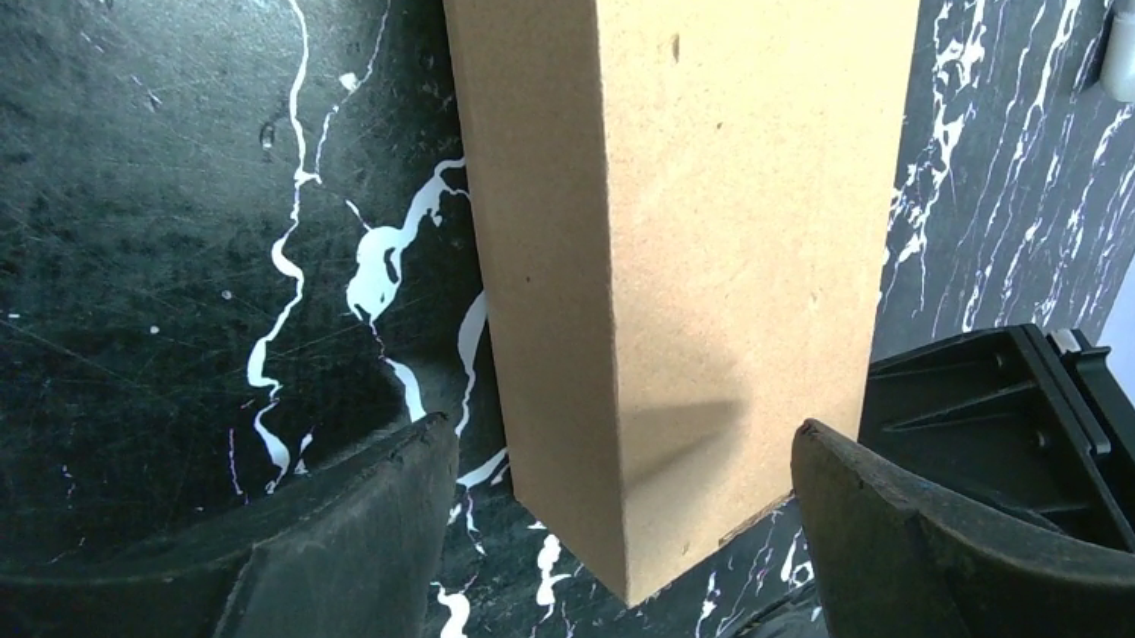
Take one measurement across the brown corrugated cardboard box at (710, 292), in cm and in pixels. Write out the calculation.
Real size ≈ 10.2 cm
Endpoints: (488, 292), (877, 292)
Apparent size = 877 - 488 = 389 px
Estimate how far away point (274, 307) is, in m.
0.13
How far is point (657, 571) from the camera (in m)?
0.16
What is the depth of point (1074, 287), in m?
0.54
